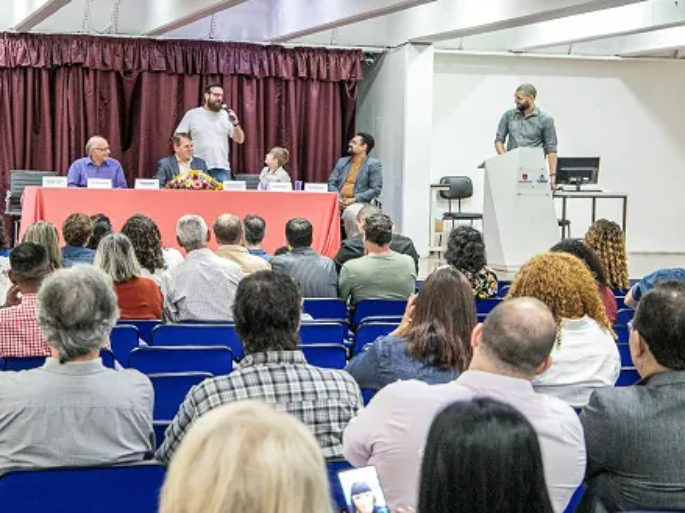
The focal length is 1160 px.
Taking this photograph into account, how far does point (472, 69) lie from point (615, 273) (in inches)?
314

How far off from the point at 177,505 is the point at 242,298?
1.82 metres

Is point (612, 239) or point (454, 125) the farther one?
point (454, 125)

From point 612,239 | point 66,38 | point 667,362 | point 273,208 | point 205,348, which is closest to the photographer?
point 667,362

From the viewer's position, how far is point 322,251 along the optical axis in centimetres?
1058

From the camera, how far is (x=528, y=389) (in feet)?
8.80

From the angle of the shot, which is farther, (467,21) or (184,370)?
(467,21)

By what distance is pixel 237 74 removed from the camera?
1332cm

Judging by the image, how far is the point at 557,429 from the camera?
2606 mm

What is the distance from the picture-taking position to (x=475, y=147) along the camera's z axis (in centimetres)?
1428

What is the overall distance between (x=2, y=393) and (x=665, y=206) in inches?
515

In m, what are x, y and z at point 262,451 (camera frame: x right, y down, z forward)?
(-0.09, 0.23, 1.38)

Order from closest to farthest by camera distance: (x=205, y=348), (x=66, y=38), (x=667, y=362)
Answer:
(x=667, y=362), (x=205, y=348), (x=66, y=38)

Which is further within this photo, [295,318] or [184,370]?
[184,370]

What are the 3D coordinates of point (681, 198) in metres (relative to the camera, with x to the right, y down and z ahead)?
(4.36, -0.74, 15.03)

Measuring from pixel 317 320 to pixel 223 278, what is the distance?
0.52 m

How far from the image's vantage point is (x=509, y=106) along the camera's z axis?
46.6 ft

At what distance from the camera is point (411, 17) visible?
12717 mm

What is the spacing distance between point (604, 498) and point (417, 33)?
404 inches

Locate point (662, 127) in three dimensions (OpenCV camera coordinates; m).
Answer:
(4.09, -1.66, 14.91)

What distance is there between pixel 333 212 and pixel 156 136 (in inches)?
131

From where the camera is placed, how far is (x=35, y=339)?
13.9ft

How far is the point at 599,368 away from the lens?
3.83m
